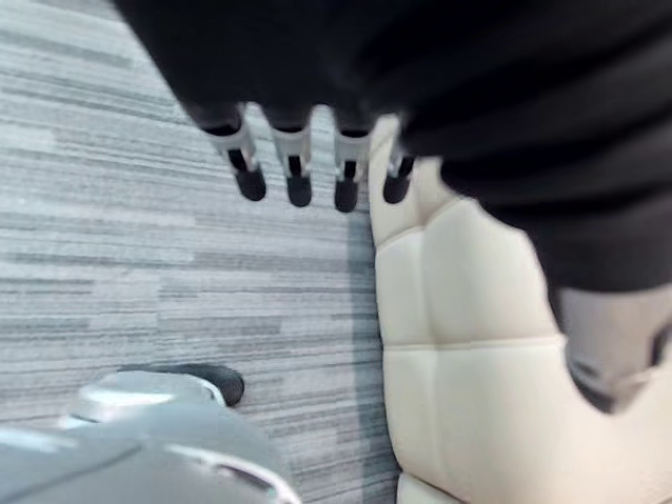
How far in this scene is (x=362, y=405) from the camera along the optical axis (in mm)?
580

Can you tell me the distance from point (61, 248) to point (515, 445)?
2.093 ft

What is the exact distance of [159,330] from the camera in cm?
49.6

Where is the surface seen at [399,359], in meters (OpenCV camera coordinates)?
(0.102, 0.172, 0.497)

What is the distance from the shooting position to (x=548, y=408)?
28.6 centimetres

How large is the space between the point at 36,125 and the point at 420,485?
797 mm

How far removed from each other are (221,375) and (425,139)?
20.19 inches

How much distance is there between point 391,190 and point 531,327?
0.762 feet

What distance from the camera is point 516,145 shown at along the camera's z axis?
63mm

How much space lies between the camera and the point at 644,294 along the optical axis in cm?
8.7

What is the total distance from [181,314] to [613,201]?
55.3 cm

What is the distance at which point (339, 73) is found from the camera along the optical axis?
0.227ft

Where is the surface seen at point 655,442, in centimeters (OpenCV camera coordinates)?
(31.4, 18.7, 29.0)

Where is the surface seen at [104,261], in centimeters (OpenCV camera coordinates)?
(-35.4, 1.5, 49.4)

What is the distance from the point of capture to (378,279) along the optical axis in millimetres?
582

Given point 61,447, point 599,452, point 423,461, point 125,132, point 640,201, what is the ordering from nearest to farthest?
point 640,201 < point 61,447 < point 599,452 < point 423,461 < point 125,132

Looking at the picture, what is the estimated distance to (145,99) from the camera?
0.576 m

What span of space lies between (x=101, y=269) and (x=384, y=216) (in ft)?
1.507

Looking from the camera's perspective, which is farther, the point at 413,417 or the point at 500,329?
the point at 413,417

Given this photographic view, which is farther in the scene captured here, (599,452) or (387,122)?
(387,122)

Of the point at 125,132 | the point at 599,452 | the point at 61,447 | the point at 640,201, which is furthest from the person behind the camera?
the point at 125,132

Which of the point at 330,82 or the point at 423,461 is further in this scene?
the point at 423,461

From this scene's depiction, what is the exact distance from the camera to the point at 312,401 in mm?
550
